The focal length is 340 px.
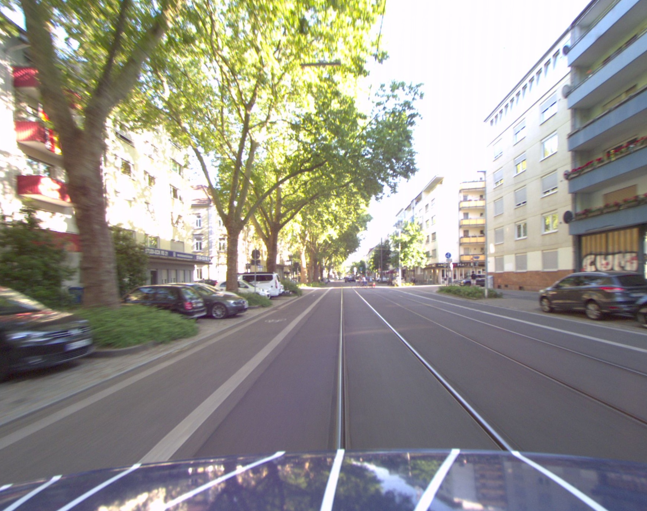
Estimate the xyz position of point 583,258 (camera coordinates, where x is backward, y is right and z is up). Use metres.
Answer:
(-20.53, 16.44, -0.21)

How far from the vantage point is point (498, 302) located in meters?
20.5

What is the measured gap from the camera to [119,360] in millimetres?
7173

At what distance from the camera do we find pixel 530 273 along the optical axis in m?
26.3

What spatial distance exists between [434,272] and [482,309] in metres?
39.2

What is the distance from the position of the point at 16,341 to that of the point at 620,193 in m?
26.1

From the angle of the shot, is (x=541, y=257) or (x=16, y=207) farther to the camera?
(x=541, y=257)

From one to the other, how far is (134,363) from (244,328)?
5.03 metres

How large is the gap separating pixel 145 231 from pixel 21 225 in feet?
46.1

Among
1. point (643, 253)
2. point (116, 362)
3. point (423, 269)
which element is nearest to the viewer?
point (116, 362)

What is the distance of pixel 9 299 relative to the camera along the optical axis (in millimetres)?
6879

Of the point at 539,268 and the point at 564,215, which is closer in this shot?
the point at 564,215

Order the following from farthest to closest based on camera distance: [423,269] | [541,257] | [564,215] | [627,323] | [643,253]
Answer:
1. [423,269]
2. [541,257]
3. [564,215]
4. [643,253]
5. [627,323]

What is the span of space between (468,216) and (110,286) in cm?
5268

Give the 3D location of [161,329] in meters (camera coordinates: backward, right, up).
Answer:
(-8.88, -4.15, -1.94)

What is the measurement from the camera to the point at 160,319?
965cm

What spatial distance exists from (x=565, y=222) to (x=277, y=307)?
19960mm

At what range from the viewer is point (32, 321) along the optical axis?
6.34m

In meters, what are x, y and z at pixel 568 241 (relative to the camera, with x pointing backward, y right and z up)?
(-21.88, 16.38, 0.90)

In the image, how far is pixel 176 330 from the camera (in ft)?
31.5

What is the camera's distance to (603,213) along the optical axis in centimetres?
1804

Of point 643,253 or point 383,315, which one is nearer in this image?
point 383,315

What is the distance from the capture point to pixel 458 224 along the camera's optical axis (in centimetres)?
5245
